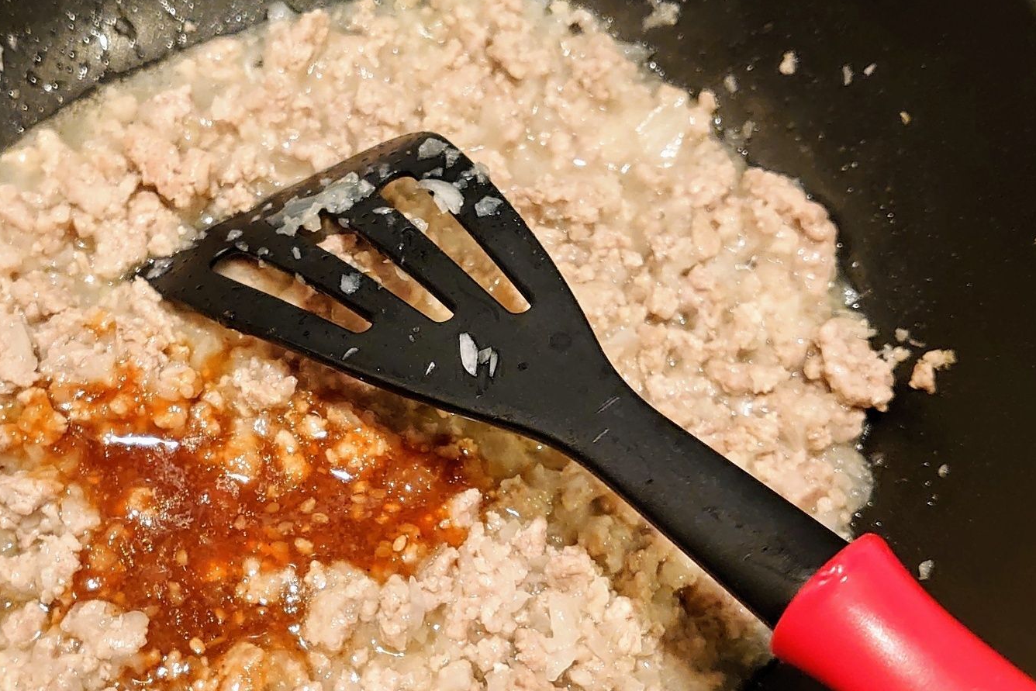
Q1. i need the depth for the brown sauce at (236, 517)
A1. approximately 26.3 cm

